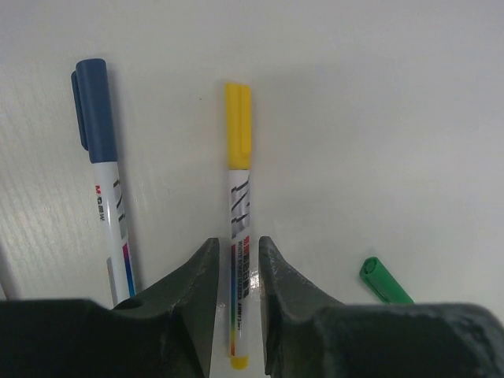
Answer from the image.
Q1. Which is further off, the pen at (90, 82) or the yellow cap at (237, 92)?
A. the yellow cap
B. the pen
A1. A

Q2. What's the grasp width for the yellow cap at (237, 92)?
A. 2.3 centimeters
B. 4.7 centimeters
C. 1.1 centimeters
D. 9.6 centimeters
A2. C

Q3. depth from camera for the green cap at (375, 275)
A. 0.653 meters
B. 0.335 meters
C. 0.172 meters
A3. C

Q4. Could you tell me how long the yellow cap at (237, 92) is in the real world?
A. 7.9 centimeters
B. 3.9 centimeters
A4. B

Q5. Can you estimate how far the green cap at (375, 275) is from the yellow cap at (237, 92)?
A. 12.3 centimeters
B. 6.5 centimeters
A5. A

